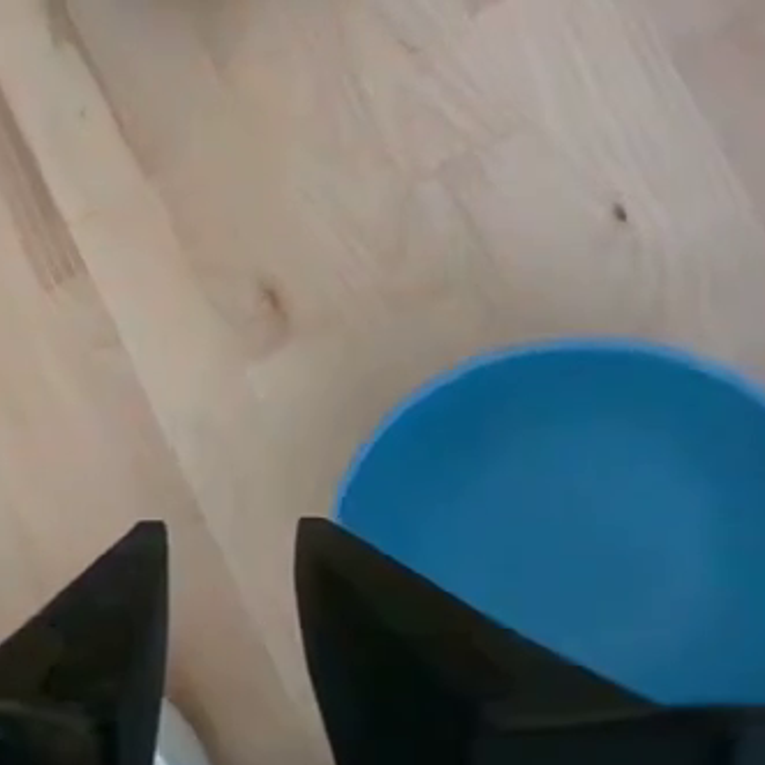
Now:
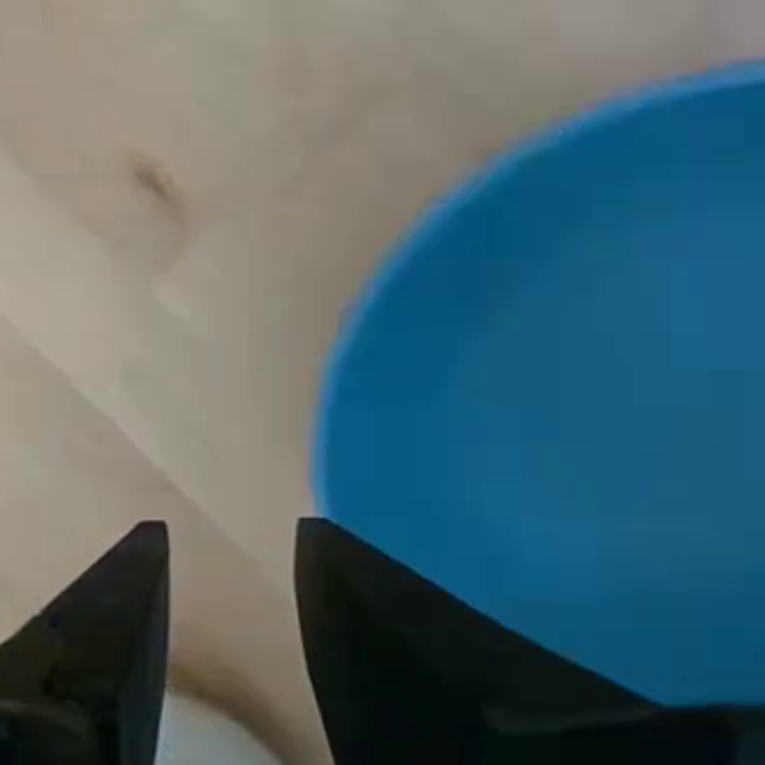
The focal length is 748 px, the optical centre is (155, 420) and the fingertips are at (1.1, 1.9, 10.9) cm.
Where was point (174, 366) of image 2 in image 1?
[238, 429]
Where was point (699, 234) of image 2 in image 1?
[620, 443]
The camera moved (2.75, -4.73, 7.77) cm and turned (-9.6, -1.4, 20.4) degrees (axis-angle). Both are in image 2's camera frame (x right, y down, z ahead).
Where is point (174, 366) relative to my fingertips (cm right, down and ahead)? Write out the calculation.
Same point in image 1: (238, 429)
Lens distortion: small
With the camera's turn undone = (238, 429) rotated by (9.6, 1.4, -20.4) degrees = (233, 272)
Shift in y = 272 − 366 = -94 px
Pixels from centre = 272 − 420 = -148 px
Depth = (focal length × move down − pixels from centre × move ahead) ÷ shift = (748 × (-4.73) − (-148) × 7.77) ÷ (-94) = (-3538.04 − (-1149.96)) ÷ (-94) = -2388.08 ÷ (-94) = 25.4 cm
Right of the camera = (x − centre x) × depth ÷ focal length = (174 − 155) × 25.4 ÷ 748 = 0.6 cm
Down from the camera = (y − centre y) × depth ÷ focal length = (366 − 420) × 25.4 ÷ 748 = -1.8 cm
Offset = (right, down, depth) − fingertips = (0.6, -1.8, 25.4) − (1.1, 1.9, 10.9) = (-0.5, -3.7, 14.5) cm
Between the fingers? no
